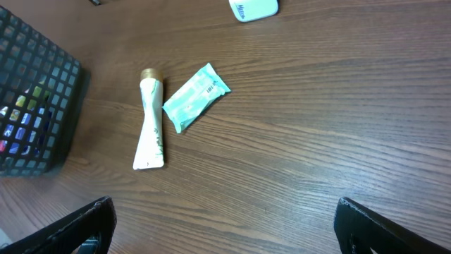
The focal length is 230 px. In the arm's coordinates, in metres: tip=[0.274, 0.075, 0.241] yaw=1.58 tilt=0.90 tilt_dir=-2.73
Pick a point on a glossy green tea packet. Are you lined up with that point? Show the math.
Glossy green tea packet: pixel (206, 87)
Spot straight below the gripper: (306, 214)
Offset right in the picture ≈ -0.155 m
Offset up in the picture ≈ 0.227 m
Picture right, in the arm's axes = (cos(yaw), sin(yaw)) = (cos(1.58), sin(1.58)) = (-0.009, 1.000)
Picture up, in the arm's axes = (-sin(yaw), cos(yaw)) = (-1.000, -0.009)
Move = offset right * picture right + offset up * picture up = -0.155 * (-0.009, 1.000) + 0.227 * (-1.000, -0.009) = (-0.226, -0.157) m
Goal = tip + move = (0.274, 0.075) + (-0.226, -0.157) = (0.048, -0.082) m
Length of the move = sqrt((-0.226)^2 + (-0.157)^2) = 0.275 m
Lined up (within 0.02 m)? 0.275 >= 0.02, so no
